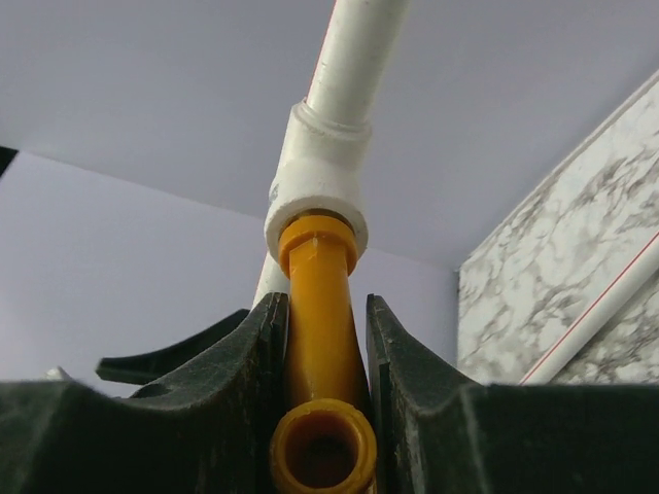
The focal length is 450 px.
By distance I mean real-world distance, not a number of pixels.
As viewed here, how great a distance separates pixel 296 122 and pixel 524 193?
682 mm

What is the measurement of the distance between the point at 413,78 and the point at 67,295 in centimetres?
66.8

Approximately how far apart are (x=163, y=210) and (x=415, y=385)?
90.3cm

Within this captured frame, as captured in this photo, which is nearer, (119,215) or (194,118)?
(194,118)

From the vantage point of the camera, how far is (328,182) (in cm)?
16.0

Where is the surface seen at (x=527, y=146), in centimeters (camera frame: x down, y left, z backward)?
(-15.3, -30.3, -67.0)

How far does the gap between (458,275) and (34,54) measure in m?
0.876

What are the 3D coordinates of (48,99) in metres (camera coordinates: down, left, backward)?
(-0.248, 0.470, -0.762)

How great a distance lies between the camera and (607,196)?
55.8 cm

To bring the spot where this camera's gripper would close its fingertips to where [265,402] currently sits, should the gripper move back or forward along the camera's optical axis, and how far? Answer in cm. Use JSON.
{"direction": "back", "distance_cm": 5.9}

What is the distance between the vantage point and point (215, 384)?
7.7 centimetres

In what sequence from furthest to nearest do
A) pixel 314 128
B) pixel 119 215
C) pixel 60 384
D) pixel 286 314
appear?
1. pixel 119 215
2. pixel 314 128
3. pixel 286 314
4. pixel 60 384

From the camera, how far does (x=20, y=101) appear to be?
2.548 feet

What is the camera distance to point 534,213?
717 millimetres

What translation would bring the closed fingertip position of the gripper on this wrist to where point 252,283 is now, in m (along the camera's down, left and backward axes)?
(0.051, 0.148, -0.722)

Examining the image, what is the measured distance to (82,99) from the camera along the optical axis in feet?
2.457

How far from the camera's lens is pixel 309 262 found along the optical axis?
14.2 centimetres

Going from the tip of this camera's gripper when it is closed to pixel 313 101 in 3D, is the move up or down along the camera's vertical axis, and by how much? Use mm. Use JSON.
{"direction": "up", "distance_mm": 74}

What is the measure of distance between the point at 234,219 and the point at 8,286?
40.2cm

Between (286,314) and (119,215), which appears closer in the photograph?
(286,314)

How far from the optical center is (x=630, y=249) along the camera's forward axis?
0.494 meters

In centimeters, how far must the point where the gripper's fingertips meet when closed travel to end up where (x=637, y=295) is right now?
46.1

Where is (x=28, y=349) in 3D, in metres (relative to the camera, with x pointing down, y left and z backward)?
(0.163, 0.480, -0.723)

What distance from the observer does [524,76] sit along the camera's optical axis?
1.888 feet

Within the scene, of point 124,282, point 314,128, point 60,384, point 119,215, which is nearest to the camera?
point 60,384

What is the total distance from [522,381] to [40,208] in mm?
874
